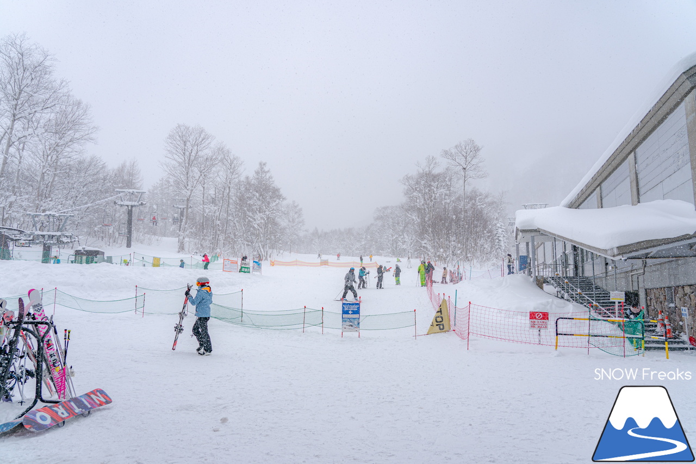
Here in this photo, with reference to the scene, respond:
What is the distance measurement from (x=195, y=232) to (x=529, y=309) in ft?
174

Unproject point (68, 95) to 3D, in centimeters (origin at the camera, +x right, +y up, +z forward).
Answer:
(-2232, 1089, 2948)

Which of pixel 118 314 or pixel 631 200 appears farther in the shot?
pixel 631 200

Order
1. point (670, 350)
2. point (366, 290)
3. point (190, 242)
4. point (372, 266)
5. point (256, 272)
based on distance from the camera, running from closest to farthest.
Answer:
1. point (670, 350)
2. point (366, 290)
3. point (256, 272)
4. point (372, 266)
5. point (190, 242)

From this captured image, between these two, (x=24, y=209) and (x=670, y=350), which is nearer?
(x=670, y=350)

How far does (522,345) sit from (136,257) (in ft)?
109

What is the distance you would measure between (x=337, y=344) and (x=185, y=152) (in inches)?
1463

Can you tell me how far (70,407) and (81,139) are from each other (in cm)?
3618

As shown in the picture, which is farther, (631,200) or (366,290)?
(366,290)

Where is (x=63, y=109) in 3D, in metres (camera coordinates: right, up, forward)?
(-24.77, 10.67, 32.22)

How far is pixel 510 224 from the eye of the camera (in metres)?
49.8

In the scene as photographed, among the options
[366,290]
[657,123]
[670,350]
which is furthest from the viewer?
[366,290]

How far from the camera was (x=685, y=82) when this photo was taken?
37.4 ft

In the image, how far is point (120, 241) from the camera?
51.6 m

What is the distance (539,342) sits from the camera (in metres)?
11.4

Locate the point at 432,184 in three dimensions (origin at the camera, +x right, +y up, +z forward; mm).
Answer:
(10492, 5976, 46156)

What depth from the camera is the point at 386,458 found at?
3889mm

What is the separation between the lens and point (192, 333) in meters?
8.40

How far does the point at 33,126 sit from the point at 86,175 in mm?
17312

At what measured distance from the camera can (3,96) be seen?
948 inches

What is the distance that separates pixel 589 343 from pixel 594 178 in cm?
1368

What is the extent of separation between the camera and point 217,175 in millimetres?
46000

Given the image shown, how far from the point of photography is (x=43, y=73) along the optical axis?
2508 cm
